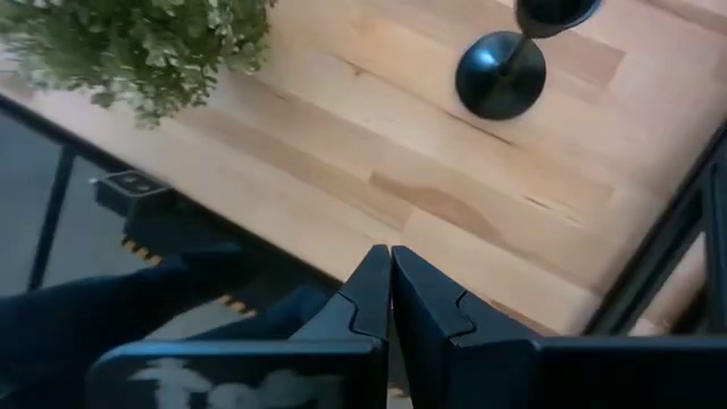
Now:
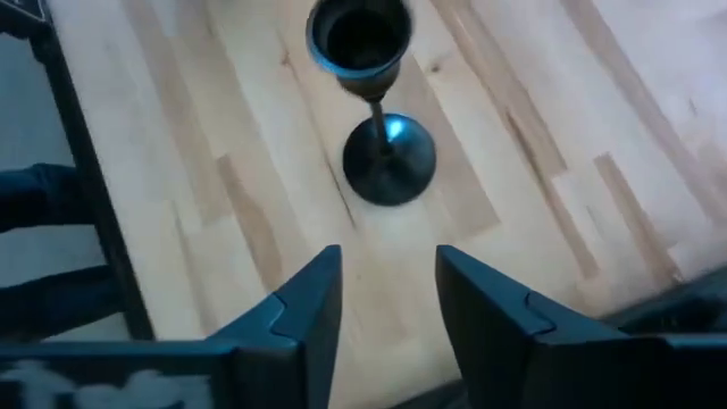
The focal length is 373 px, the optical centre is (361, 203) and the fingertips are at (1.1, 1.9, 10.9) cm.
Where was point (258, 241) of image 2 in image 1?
[449, 212]
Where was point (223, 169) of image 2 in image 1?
[380, 184]
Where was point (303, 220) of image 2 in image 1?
[474, 172]
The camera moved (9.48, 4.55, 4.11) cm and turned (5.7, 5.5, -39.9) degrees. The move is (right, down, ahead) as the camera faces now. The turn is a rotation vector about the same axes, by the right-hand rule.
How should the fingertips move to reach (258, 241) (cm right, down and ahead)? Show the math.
Same point in image 1: (449, 212)
Lens distortion: small
Corrected for the turn = (449, 212) rotated by (-5.7, -5.5, 39.9) degrees = (377, 289)
Parallax in x = 377 − 258 = 119 px
Pixels from centre = 377 − 361 = 16 px
Depth = (focal length × move right − pixels from centre × move ahead) / parallax = (373 × 9.48 − 16 × 4.11) / 119 = (3536.04 − 65.76) / 119 = 3470.28 / 119 = 29.2 cm
Right of the camera = (x − centre x) × depth / focal length = (258 − 361) × 29.2 / 373 = -8.1 cm
Down from the camera = (y − centre y) × depth / focal length = (241 − 203) × 29.2 / 373 = 3.0 cm
From the fingertips = (right, down, depth) − fingertips = (-8.1, 3.0, 29.2) − (1.1, 1.9, 10.9) = (-9.2, 1.1, 18.3) cm
Between the fingers? no
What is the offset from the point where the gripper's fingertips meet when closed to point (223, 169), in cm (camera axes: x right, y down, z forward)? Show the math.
Same point in image 1: (380, 184)
Lens distortion: small
Corrected for the turn = (380, 184) rotated by (-5.7, -5.5, 39.9) degrees = (342, 223)
Parallax in x = 342 − 223 = 119 px
Pixels from centre = 342 − 361 = -19 px
Depth = (focal length × move right − pixels from centre × move ahead) / parallax = (373 × 9.48 − (-19) × 4.11) / 119 = (3536.04 − (-78.09)) / 119 = 3614.13 / 119 = 30.4 cm
Right of the camera = (x − centre x) × depth / focal length = (223 − 361) × 30.4 / 373 = -11.2 cm
Down from the camera = (y − centre y) × depth / focal length = (169 − 203) × 30.4 / 373 = -2.8 cm
From the fingertips = (right, down, depth) − fingertips = (-11.2, -2.8, 30.4) − (1.1, 1.9, 10.9) = (-12.3, -4.7, 19.5) cm
Between the fingers? no
